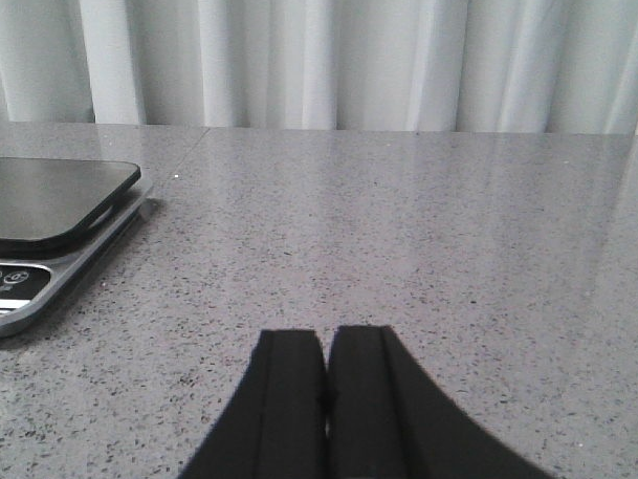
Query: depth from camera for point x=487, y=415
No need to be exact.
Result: 232 millimeters.
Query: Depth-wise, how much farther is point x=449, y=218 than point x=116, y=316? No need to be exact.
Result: 137 millimeters.
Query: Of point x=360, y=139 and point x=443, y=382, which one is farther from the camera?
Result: Point x=360, y=139.
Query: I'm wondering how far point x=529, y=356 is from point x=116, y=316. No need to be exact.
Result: 223 millimeters.
